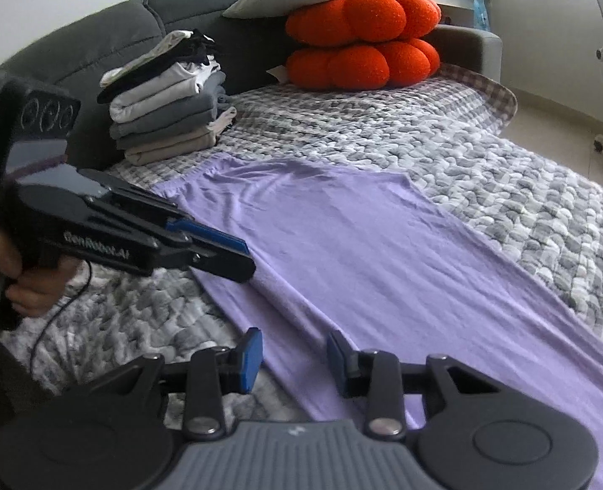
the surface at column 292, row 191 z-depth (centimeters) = 28.2
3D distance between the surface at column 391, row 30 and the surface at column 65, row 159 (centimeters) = 61.9
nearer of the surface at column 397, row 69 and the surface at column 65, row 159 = surface at column 65, row 159
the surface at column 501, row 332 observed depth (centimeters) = 14.8
